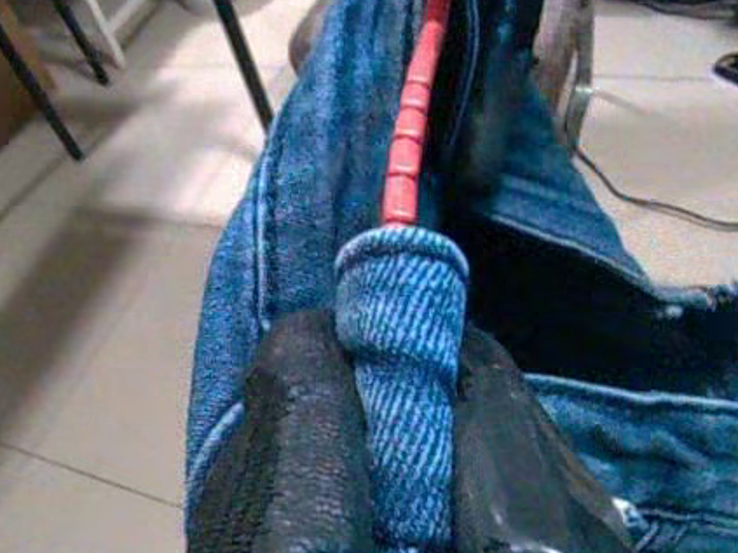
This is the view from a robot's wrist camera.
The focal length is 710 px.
Point (231,314) and point (683,245): which one is nearer to the camera?
=> Point (231,314)
distance point (557,475) and point (405,431)
=> 0.015 metres
Point (466,478) is how far from the camera?
=> 0.066 metres
Could you check if point (543,487) is closer to the camera than 0.027 metres? True or false?
=> False
What's the depth of point (384,412) in this frame?
=> 0.071 metres
Distance of point (557,475) from the lens?
=> 0.066 metres
